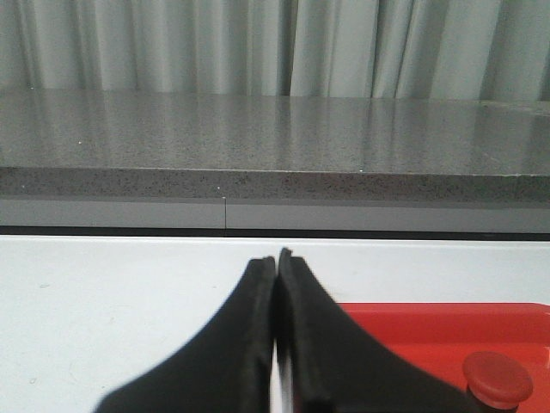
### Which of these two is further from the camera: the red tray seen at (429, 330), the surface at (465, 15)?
surface at (465, 15)

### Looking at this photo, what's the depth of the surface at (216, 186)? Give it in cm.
54.3

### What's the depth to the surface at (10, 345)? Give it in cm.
37.3

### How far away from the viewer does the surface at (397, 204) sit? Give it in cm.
56.6

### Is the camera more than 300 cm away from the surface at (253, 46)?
no

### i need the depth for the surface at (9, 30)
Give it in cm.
108.2

